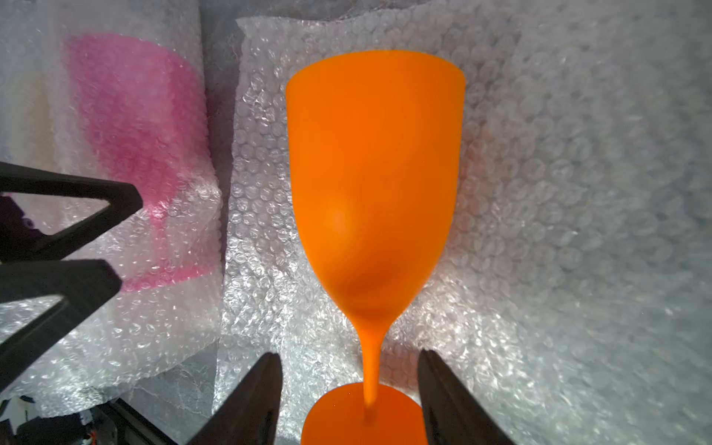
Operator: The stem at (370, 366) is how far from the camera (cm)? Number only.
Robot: 11.1
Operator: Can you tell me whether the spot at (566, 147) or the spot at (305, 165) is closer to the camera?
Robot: spot at (305, 165)
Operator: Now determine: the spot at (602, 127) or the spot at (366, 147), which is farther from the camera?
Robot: spot at (602, 127)
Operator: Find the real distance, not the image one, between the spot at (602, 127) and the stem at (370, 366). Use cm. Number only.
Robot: 14.6
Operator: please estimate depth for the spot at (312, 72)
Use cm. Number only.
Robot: 8.9
